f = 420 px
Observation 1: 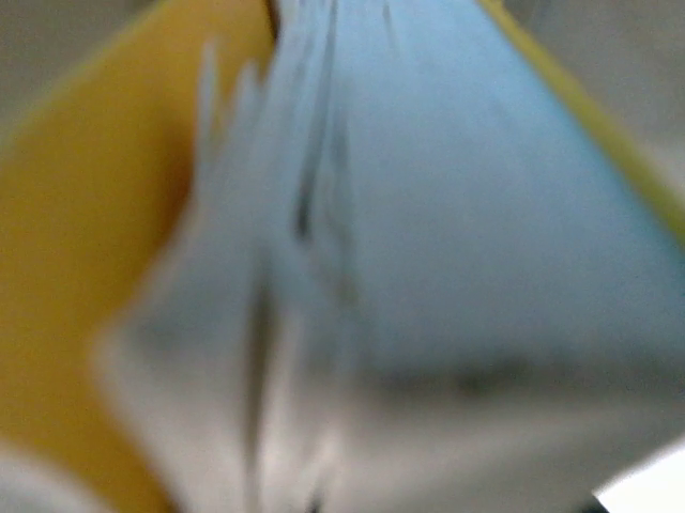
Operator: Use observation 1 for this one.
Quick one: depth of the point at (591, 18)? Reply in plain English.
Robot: From the look of it, the point at (591, 18) is 15.2 cm from the camera.
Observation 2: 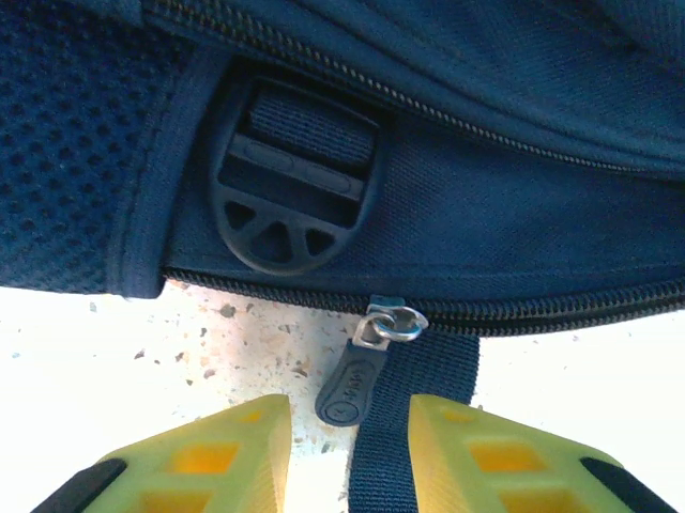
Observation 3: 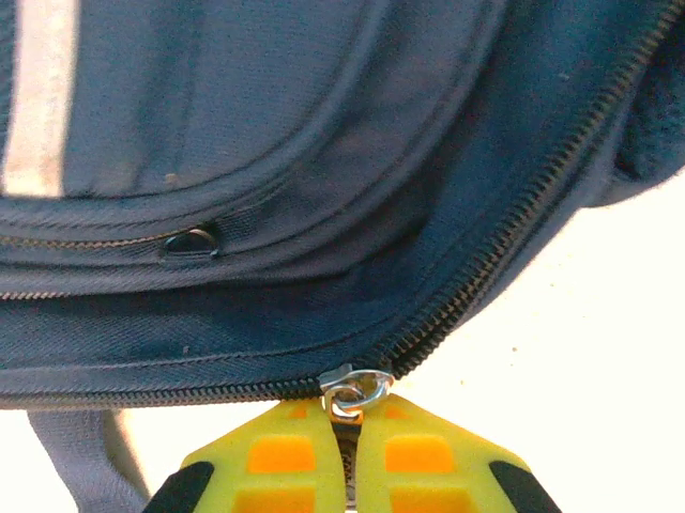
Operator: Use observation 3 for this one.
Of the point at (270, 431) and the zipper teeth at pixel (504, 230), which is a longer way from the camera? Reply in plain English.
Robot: When the point at (270, 431) and the zipper teeth at pixel (504, 230) are compared by camera distance, the farther is the zipper teeth at pixel (504, 230).
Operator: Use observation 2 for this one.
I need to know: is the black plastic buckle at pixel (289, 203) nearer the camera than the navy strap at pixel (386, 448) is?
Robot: Yes.
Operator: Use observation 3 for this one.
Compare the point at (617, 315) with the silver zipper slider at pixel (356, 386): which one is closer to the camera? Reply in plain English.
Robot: For the point at (617, 315) versus the silver zipper slider at pixel (356, 386), closer to the camera is the silver zipper slider at pixel (356, 386).
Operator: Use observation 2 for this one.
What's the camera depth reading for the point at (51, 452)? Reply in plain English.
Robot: From where the picture was taken, the point at (51, 452) is about 9.6 cm away.
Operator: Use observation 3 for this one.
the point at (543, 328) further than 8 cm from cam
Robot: Yes.
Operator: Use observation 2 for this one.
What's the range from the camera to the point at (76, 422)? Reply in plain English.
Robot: The depth of the point at (76, 422) is 9.7 cm.
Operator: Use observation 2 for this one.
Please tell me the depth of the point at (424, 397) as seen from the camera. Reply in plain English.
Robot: The point at (424, 397) is at a depth of 8.6 cm.
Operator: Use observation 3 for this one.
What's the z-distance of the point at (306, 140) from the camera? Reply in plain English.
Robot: The point at (306, 140) lies at roughly 10.4 cm from the camera.
